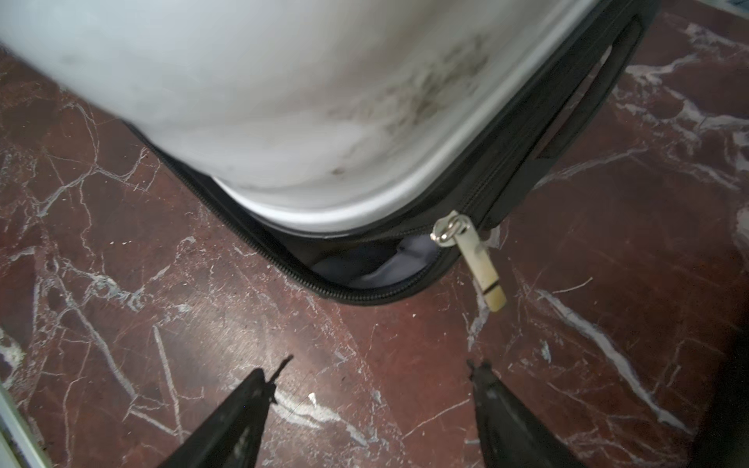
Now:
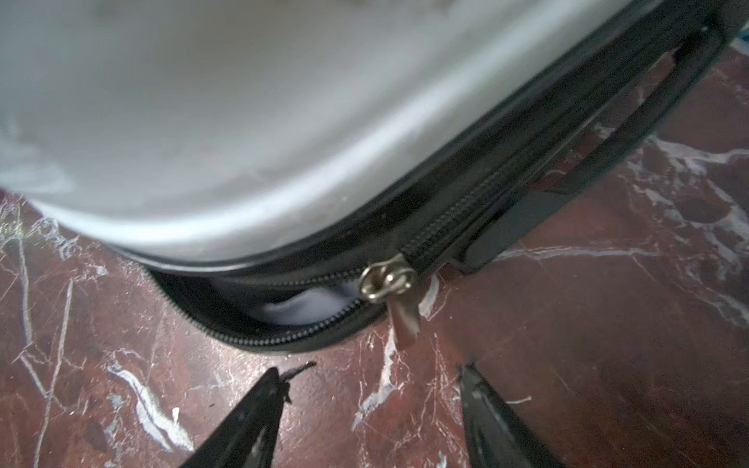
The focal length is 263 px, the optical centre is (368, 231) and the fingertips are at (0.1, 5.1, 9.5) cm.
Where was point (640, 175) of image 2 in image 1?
[618, 95]
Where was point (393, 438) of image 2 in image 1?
[503, 344]
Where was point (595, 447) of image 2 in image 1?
[643, 294]
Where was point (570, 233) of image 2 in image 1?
[583, 152]
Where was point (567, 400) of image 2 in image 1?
[617, 270]
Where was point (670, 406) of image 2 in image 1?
[683, 249]
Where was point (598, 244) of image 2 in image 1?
[605, 154]
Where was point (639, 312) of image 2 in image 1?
[646, 193]
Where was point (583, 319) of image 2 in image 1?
[611, 210]
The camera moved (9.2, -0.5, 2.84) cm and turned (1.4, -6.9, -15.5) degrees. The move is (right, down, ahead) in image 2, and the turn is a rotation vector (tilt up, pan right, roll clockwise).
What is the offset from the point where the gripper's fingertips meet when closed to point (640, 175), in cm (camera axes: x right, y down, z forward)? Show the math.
In image 1: (618, 95)
Lens distortion: small
With the camera's turn undone = (618, 95) rotated by (-1.4, 6.9, 15.5) degrees = (715, 170)
Parallax in x = 715 - 640 = 75 px
Pixels from centre = 715 - 368 = 347 px
Depth = (focal length * move right - pixels from centre * move ahead) / parallax = (263 * 9.2 - 347 * 2.84) / 75 = (2419.6 - 985.48) / 75 = 1434.12 / 75 = 19.1 cm
Right of the camera ≈ 19.9 cm
Down from the camera ≈ -3.8 cm
From the fingertips = (right, down, depth) - fingertips = (19.9, -3.8, 19.1) - (0.1, 5.1, 9.5) = (19.8, -8.9, 9.6) cm
Would the fingertips close on that exact spot? no
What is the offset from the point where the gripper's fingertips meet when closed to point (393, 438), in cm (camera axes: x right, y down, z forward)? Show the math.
In image 1: (503, 344)
Lens distortion: small
With the camera's turn undone = (503, 344) rotated by (-1.4, 6.9, 15.5) degrees = (507, 399)
Parallax in x = 507 - 393 = 114 px
Pixels from centre = 507 - 368 = 139 px
Depth = (focal length * move right - pixels from centre * move ahead) / parallax = (263 * 9.2 - 139 * 2.84) / 114 = (2419.6 - 394.76) / 114 = 2024.84 / 114 = 17.8 cm
Right of the camera ≈ 1.7 cm
Down from the camera ≈ 13.1 cm
From the fingertips = (right, down, depth) - fingertips = (1.7, 13.1, 17.8) - (0.1, 5.1, 9.5) = (1.6, 8.0, 8.3) cm
Would the fingertips close on that exact spot? no
